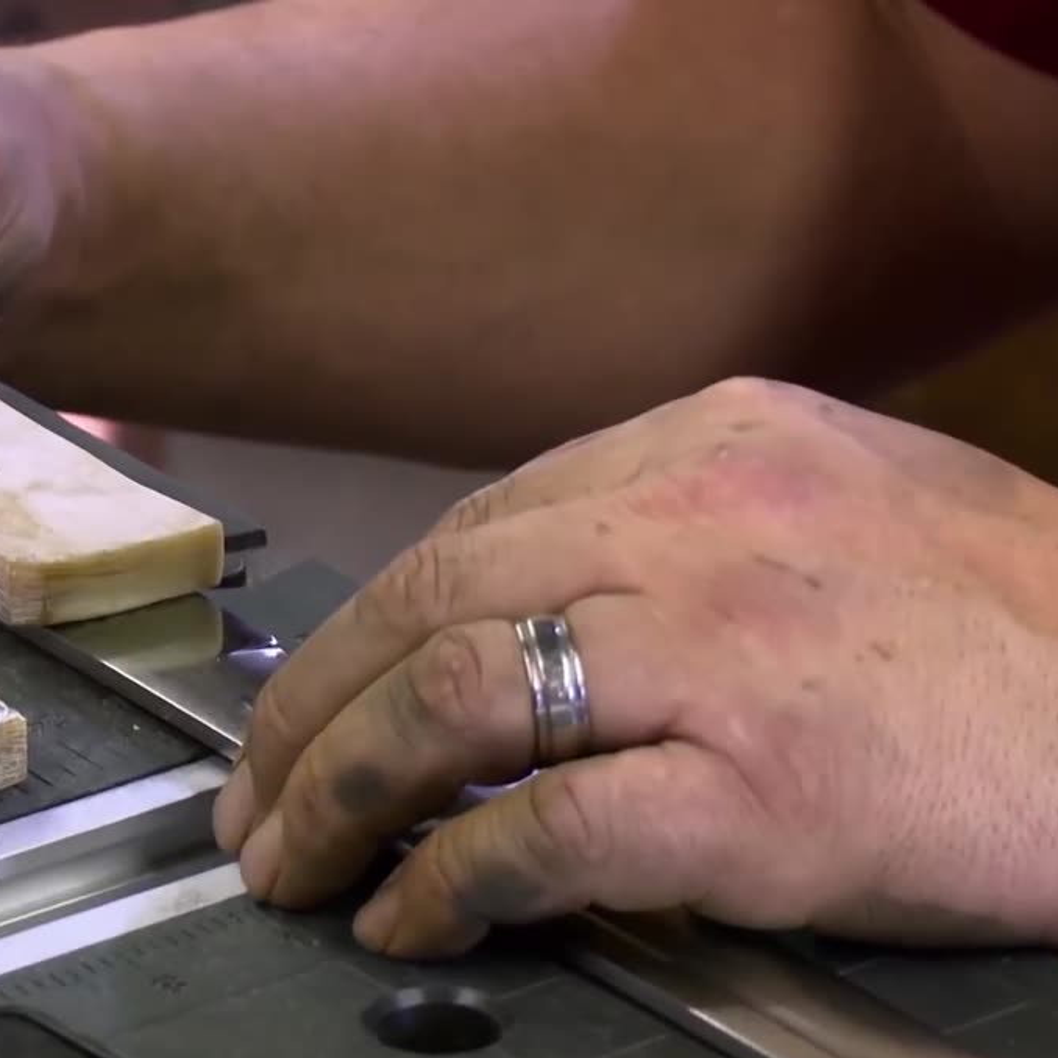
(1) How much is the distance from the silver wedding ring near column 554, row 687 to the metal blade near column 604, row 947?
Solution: Somewhere around 38 mm.
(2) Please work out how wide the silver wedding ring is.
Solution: roughly 8 mm
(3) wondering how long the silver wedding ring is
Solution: around 20 mm
